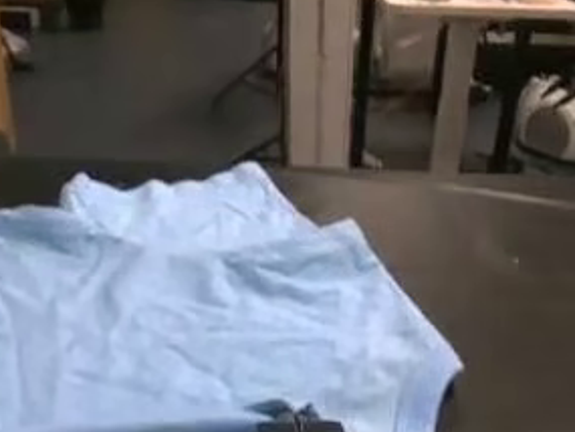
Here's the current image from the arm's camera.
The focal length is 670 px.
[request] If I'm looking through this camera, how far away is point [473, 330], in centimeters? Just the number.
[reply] 35.2
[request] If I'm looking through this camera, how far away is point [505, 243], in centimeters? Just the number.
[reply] 43.6
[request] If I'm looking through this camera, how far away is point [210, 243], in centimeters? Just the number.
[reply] 42.7
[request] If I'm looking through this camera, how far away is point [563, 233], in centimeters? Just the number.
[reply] 45.3
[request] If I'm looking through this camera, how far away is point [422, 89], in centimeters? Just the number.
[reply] 345.3
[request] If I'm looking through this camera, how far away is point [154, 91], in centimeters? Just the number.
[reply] 348.3
